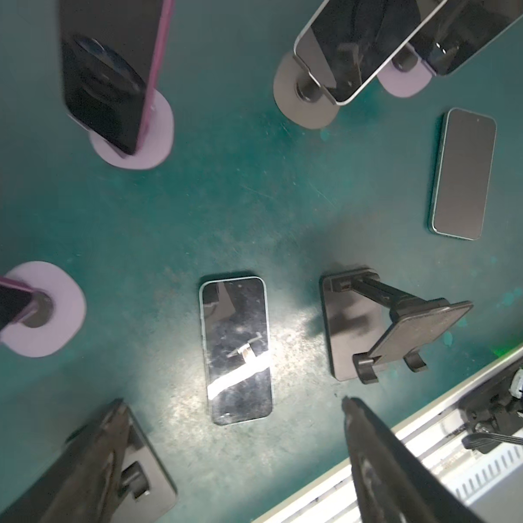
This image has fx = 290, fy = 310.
Q1. hmm, the black folding phone stand at (354, 293)... left of my hand or right?
A1. right

Q2. i need the depth for the black folding phone stand at (354, 293)
(Unit: cm)
A2. 33.6

